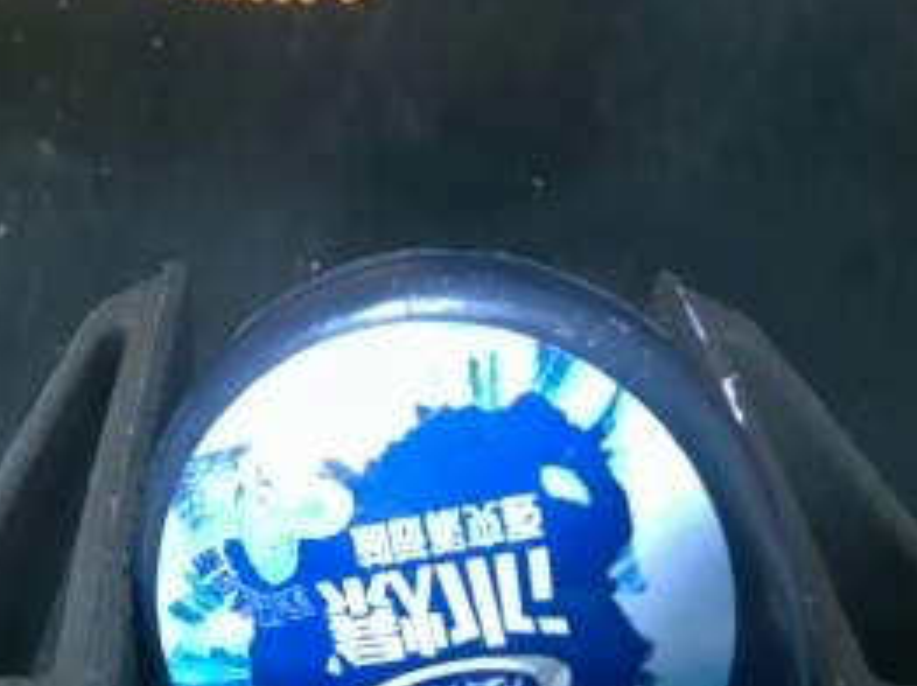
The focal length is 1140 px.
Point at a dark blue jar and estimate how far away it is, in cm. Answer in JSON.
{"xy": [470, 614], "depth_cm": 8.7}
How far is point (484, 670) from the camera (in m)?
0.087
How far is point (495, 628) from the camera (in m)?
0.087
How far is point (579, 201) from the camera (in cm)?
15.1
